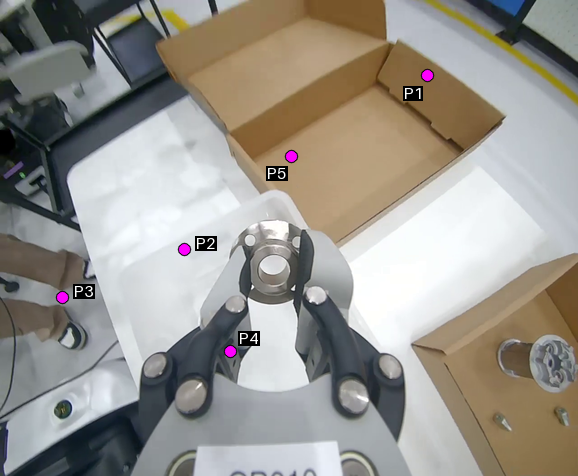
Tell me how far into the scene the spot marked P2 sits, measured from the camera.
241 millimetres
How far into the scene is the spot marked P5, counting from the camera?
344 millimetres
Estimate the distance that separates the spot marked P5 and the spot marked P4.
317 millimetres
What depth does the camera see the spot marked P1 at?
297 millimetres
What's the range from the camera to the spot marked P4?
80 millimetres
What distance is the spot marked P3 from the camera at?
881 millimetres
